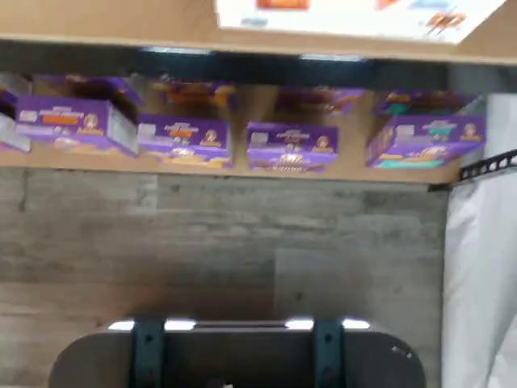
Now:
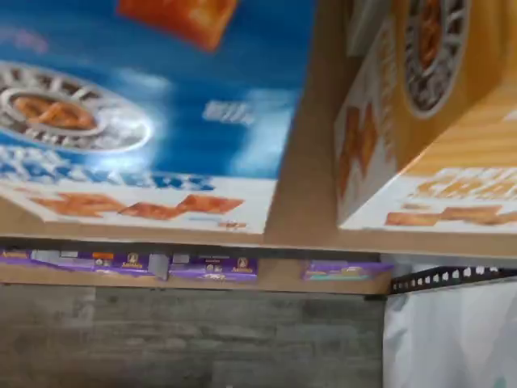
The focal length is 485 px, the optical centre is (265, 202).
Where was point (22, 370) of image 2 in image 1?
[89, 255]
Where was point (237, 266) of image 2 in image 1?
[317, 145]
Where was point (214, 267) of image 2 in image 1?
[294, 147]
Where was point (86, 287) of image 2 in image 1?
[148, 175]
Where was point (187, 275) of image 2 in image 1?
[264, 155]
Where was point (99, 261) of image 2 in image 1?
[177, 139]
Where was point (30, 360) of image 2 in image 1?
[97, 245]
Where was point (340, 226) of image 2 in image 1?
out of view
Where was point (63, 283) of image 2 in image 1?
[127, 169]
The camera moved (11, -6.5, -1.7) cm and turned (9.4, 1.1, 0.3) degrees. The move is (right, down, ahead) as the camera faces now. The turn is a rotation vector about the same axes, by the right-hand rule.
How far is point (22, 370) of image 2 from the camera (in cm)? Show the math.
In image 1: (89, 255)
Lens distortion: small
Without the rotation = (89, 255) rotated by (-9.4, -1.1, -0.3) degrees = (73, 339)
Parallax in x = 73 - 22 = 51 px
Pixels from centre = 73 - 265 = -192 px
Depth = (focal length × move right - pixels from centre × move ahead) / parallax = (485 × 11 - (-192) × (-1.7)) / 51 = (5335 - 326.4) / 51 = 5008.6 / 51 = 98.2 cm
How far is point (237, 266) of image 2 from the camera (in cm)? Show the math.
In image 1: (317, 145)
Lens distortion: small
Without the rotation = (317, 145) rotated by (-9.4, -1.1, -0.3) degrees = (307, 225)
Parallax in x = 307 - 237 = 70 px
Pixels from centre = 307 - 265 = 42 px
Depth = (focal length × move right - pixels from centre × move ahead) / parallax = (485 × 11 - 42 × (-1.7)) / 70 = (5335 - (-71.4)) / 70 = 5406.4 / 70 = 77.2 cm
